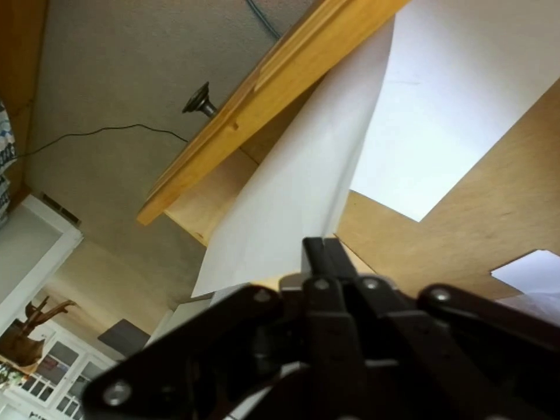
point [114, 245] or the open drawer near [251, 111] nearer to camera the open drawer near [251, 111]
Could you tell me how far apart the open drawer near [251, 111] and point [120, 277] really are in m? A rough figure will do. 3.2m
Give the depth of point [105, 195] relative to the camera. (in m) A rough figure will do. 2.1m
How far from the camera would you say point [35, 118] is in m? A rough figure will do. 1.8m
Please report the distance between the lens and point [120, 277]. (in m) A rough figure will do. 3.1m
